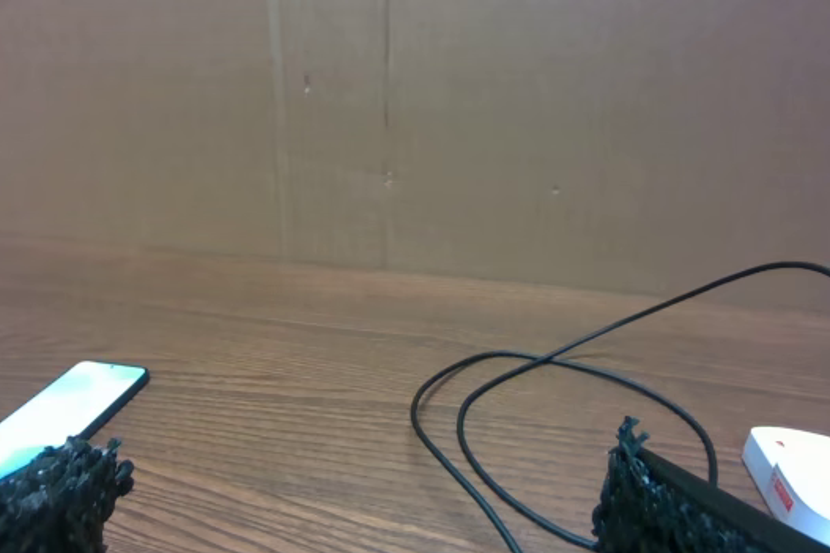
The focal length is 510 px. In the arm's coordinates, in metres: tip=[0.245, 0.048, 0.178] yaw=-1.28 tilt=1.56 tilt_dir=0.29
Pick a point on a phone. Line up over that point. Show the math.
Phone: at (77, 402)
Where the gripper would land: below the picture
Gap right in the picture ≈ -0.235 m
Gap up in the picture ≈ 0.260 m
Picture right, in the arm's axes = (cos(yaw), sin(yaw)) = (cos(-1.28), sin(-1.28)) = (0.287, -0.958)
Picture up, in the arm's axes = (-sin(yaw), cos(yaw)) = (0.958, 0.287)
Move = gap right × picture right + gap up × picture up = -0.235 × (0.287, -0.958) + 0.260 × (0.958, 0.287) = (0.182, 0.300) m
Goal = tip + move = (0.245, 0.048) + (0.182, 0.300) = (0.427, 0.348) m
Length of the move = √(0.182² + 0.300²) = 0.351 m
Lined up before moving (within 0.02 m)? 0.351 ≥ 0.02, so no
